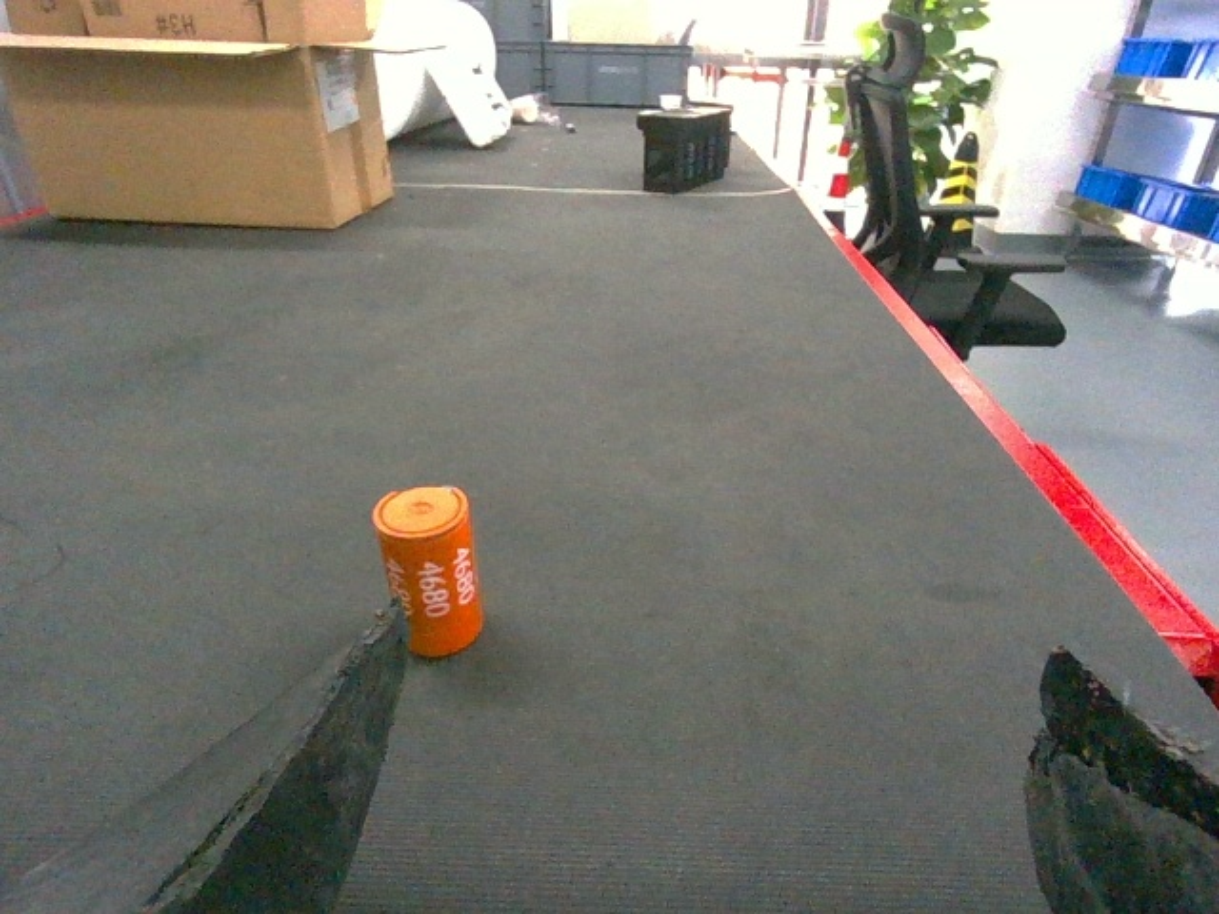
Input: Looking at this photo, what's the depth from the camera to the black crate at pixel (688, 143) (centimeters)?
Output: The depth is 140.4 cm.
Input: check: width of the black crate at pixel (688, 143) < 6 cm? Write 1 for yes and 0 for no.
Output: 0
